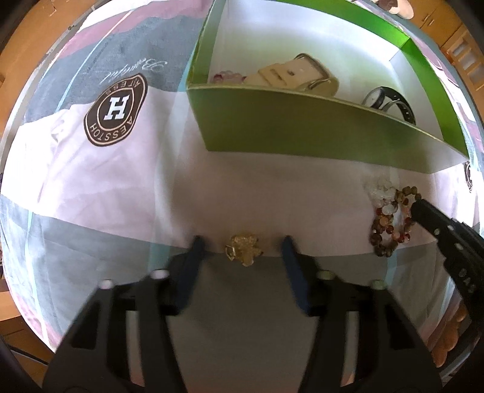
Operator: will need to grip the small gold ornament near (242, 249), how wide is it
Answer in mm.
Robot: approx. 20 millimeters
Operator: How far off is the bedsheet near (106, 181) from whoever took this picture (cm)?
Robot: approx. 12.5 centimeters
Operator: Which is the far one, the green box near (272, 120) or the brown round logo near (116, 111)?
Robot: the brown round logo
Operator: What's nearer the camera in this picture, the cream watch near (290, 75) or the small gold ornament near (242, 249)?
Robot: the cream watch
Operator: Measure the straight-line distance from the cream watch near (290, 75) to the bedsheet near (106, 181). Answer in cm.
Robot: approx. 15.5 centimeters
